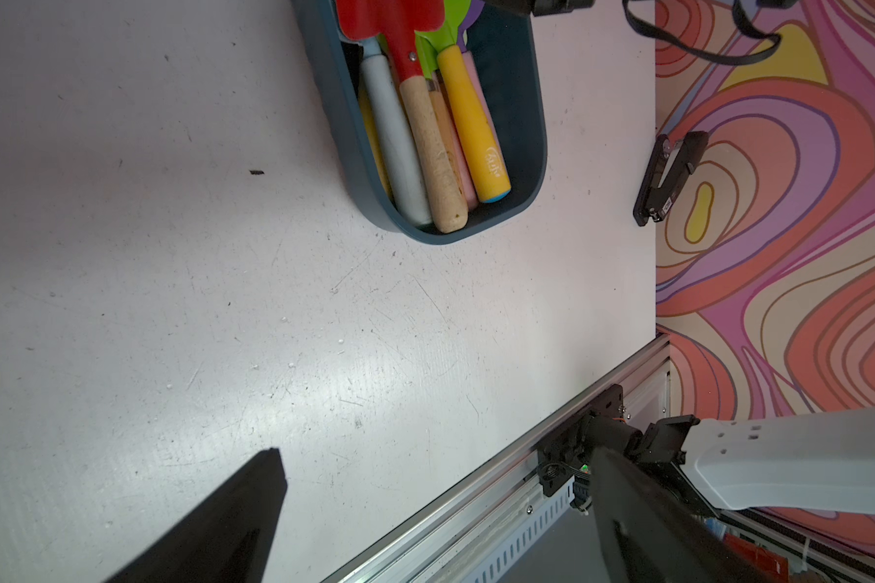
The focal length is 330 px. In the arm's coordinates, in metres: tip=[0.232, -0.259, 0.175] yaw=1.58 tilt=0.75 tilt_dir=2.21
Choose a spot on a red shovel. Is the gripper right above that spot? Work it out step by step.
Red shovel: pixel (391, 16)
Where the gripper would land: (292, 352)
Gap right in the image ≈ 0.049 m
Gap up in the image ≈ 0.199 m
Image right, in the arm's axes = (cos(yaw), sin(yaw)) = (cos(1.58), sin(1.58)) = (-0.009, 1.000)
Image up, in the arm's axes = (-sin(yaw), cos(yaw)) = (-1.000, -0.009)
Move = gap right × image right + gap up × image up = 0.049 × (-0.009, 1.000) + 0.199 × (-1.000, -0.009) = (-0.199, 0.047) m
New position = tip + move = (0.232, -0.259) + (-0.199, 0.047) = (0.033, -0.212) m
Length of the move = √((-0.199)² + 0.047²) = 0.204 m
Lined up (within 0.02 m)? 0.204 ≥ 0.02, so no
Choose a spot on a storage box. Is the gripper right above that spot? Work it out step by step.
Storage box: pixel (499, 35)
Where the gripper would land: (292, 352)
Gap right in the image ≈ 0.152 m
Gap up in the image ≈ 0.231 m
Image right, in the arm's axes = (cos(yaw), sin(yaw)) = (cos(1.58), sin(1.58)) = (-0.009, 1.000)
Image up, in the arm's axes = (-sin(yaw), cos(yaw)) = (-1.000, -0.009)
Move = gap right × image right + gap up × image up = 0.152 × (-0.009, 1.000) + 0.231 × (-1.000, -0.009) = (-0.232, 0.150) m
New position = tip + move = (0.232, -0.259) + (-0.232, 0.150) = (0.000, -0.109) m
Length of the move = √((-0.232)² + 0.150²) = 0.276 m
Lined up (within 0.02 m)? 0.276 ≥ 0.02, so no
